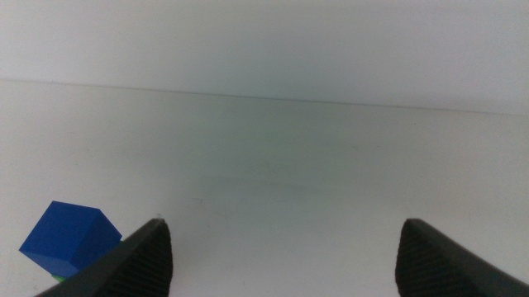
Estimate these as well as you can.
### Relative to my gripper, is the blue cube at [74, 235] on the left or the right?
left

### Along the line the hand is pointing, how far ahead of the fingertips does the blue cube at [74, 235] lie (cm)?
17.2 cm

